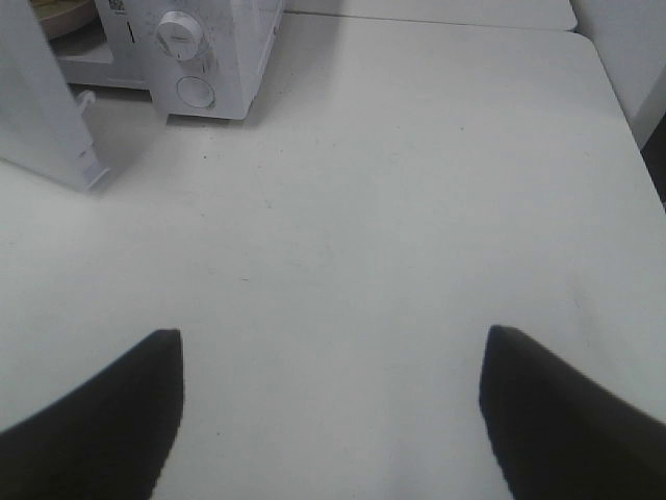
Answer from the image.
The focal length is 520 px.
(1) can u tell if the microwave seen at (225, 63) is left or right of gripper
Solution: left
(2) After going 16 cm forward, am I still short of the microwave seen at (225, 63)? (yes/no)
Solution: Yes
